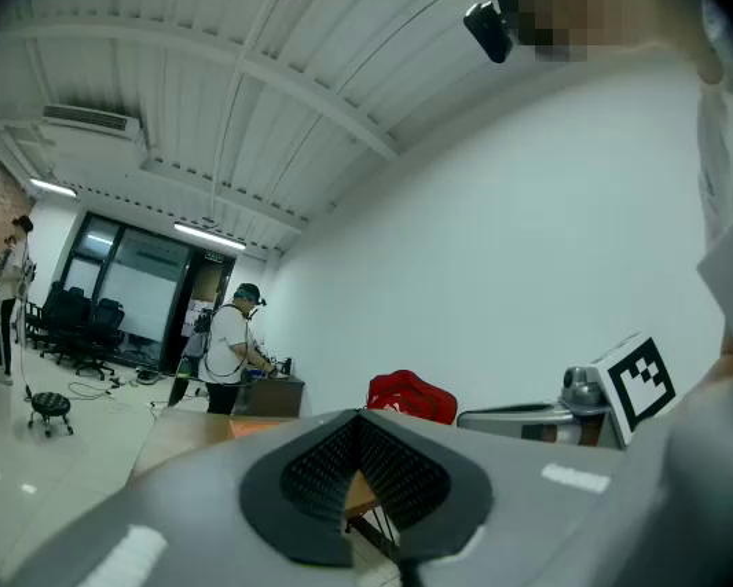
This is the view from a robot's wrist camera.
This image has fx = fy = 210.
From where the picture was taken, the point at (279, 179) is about 2.18 m away.
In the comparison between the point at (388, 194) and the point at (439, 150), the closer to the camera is the point at (439, 150).
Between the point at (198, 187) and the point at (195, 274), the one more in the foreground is the point at (198, 187).
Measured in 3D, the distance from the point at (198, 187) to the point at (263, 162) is 0.95 m.
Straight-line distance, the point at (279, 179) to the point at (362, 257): 1.55 m.
